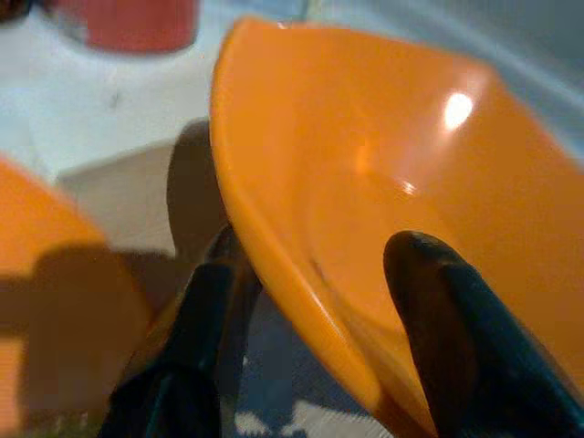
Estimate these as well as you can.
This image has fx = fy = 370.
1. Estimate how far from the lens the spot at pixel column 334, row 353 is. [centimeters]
6.9 centimeters
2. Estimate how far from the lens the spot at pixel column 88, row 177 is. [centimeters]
18.6 centimeters
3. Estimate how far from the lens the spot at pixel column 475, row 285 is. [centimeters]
7.2 centimeters
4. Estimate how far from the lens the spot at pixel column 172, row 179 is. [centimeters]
19.7 centimeters
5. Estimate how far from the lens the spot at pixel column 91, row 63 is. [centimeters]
25.3 centimeters
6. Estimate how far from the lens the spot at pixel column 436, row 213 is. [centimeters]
21.2 centimeters
